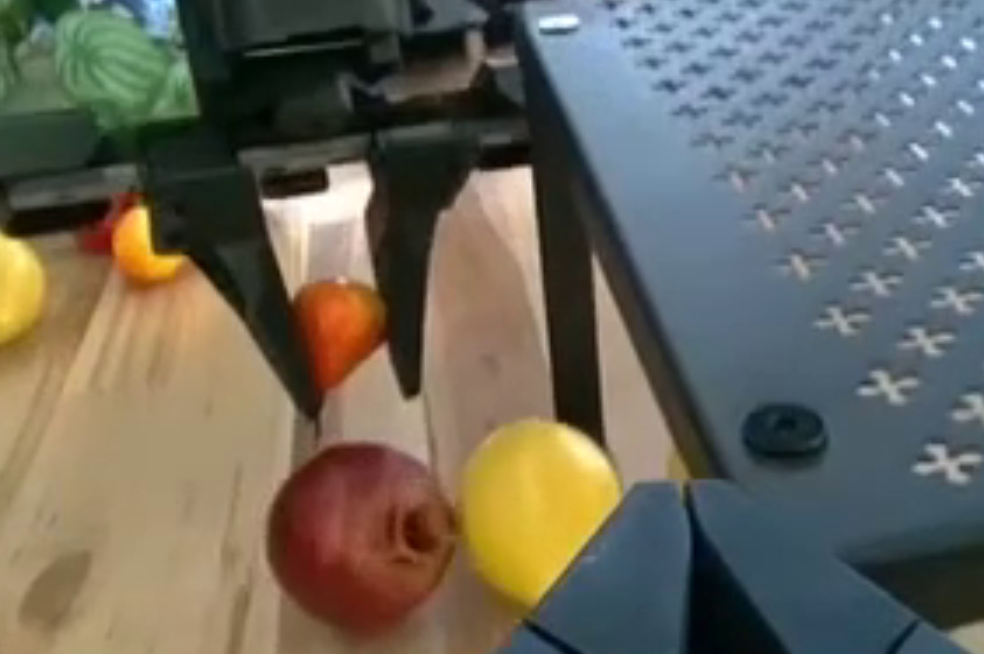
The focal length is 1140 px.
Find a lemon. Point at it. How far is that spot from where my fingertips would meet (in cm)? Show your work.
Where the fingertips would meet: at (702, 523), depth ≈ 10.9 cm
Lemon: at (541, 487), depth ≈ 28.5 cm
Ahead = object depth − fingertip depth = 28.5 − 10.9 = 17.6 cm
Right of the fingertips ≈ -2.3 cm
Down from the fingertips ≈ 2.1 cm
Straight-line distance = √(ahead² + right² + down²) = √(17.6² + (-2.3)² + 2.1²) = 17.9 cm
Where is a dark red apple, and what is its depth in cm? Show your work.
Position in the image: (362, 547)
Edges: (296, 599), (425, 470)
Apparent size = √((425 − 296)² + (599 − 470)²) = 182 px
Actual size ≈ 4.5 cm
Distance = focal length × actual size ÷ apparent size = 1140 × 4.5 ÷ 182 = 28.2 cm
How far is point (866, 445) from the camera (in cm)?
12.8
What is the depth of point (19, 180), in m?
0.327
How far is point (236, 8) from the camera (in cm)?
31.0
